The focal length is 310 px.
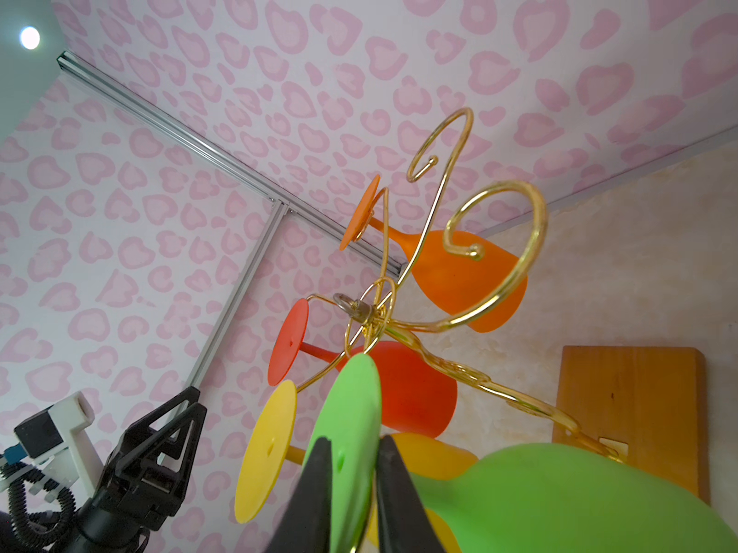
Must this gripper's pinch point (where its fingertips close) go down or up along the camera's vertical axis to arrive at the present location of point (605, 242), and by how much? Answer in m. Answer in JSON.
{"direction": "up", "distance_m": 0.095}

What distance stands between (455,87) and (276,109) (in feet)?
1.168

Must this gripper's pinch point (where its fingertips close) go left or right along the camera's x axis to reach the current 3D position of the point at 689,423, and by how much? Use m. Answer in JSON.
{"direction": "right", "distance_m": 0.285}

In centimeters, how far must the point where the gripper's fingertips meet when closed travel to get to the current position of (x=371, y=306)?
11.5

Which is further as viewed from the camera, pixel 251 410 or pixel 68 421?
pixel 251 410

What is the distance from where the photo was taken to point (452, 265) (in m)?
0.297

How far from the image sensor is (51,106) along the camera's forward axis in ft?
2.136

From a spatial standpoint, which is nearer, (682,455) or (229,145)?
(682,455)

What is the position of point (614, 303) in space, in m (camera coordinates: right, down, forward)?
(0.301, 0.032, 0.401)

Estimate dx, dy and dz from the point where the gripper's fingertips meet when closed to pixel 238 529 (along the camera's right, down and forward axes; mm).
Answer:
(-296, 499, 602)

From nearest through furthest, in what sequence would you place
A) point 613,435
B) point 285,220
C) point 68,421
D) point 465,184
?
1. point 68,421
2. point 613,435
3. point 465,184
4. point 285,220

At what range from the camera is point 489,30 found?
0.397 m

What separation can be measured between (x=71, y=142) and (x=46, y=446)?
69.8 cm

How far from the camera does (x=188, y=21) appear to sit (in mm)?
523

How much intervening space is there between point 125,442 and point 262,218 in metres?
0.614

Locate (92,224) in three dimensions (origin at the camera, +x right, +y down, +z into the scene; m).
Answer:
(-0.620, -0.109, 0.656)

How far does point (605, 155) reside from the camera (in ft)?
1.580

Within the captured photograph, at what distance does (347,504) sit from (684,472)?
35.3cm

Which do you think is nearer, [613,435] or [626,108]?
[613,435]

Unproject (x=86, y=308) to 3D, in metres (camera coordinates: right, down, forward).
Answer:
(-0.608, 0.066, 0.628)

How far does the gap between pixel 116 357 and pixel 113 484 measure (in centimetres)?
48.6

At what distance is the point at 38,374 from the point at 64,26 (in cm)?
67.1

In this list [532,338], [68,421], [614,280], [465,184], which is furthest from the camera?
[465,184]

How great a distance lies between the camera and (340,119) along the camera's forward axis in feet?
1.941

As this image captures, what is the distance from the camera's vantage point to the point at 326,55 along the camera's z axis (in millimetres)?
495

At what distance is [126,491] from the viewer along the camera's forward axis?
0.267 metres

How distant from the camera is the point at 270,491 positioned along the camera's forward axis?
0.156m
